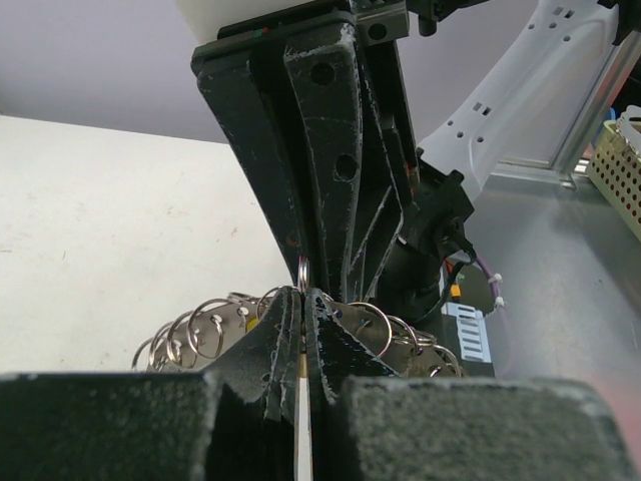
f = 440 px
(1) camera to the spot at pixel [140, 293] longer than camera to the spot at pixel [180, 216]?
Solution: no
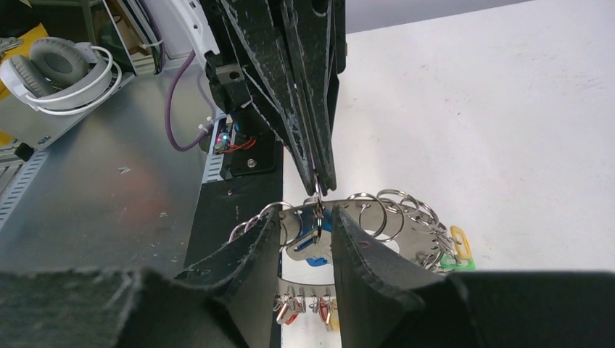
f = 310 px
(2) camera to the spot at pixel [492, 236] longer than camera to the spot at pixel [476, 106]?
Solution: no
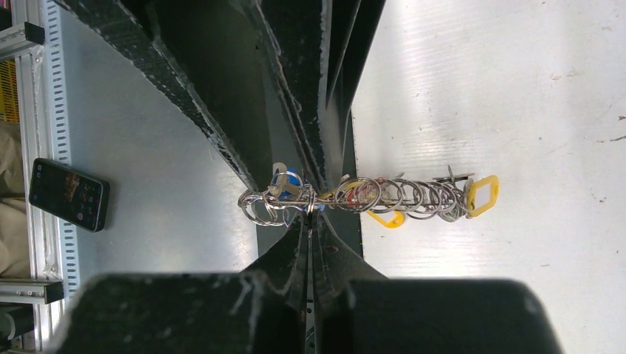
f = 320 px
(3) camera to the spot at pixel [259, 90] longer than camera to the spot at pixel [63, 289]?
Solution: no
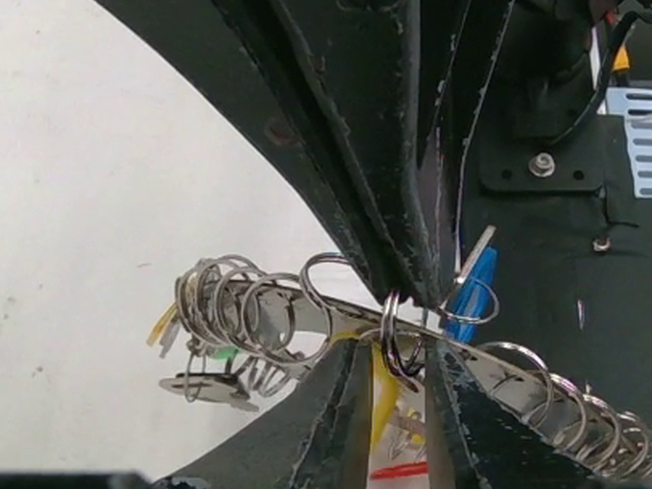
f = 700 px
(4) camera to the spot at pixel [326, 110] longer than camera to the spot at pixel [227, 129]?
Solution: no
